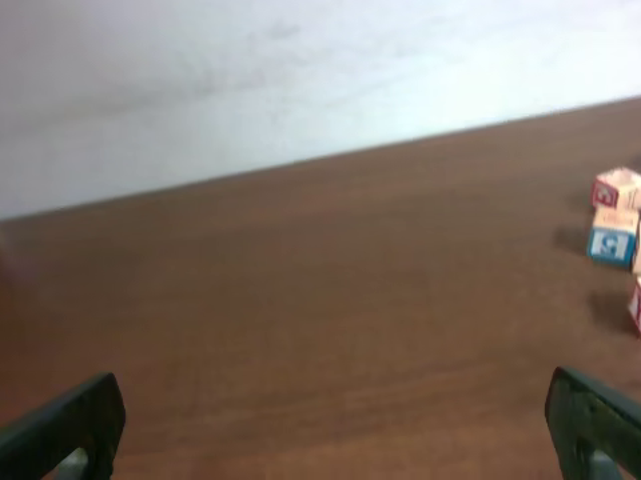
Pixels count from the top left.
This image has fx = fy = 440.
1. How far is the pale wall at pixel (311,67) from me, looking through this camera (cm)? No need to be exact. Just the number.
56
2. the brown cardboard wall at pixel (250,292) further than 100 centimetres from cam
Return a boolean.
brown cardboard wall not found
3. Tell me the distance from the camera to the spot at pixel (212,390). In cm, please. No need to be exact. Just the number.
32
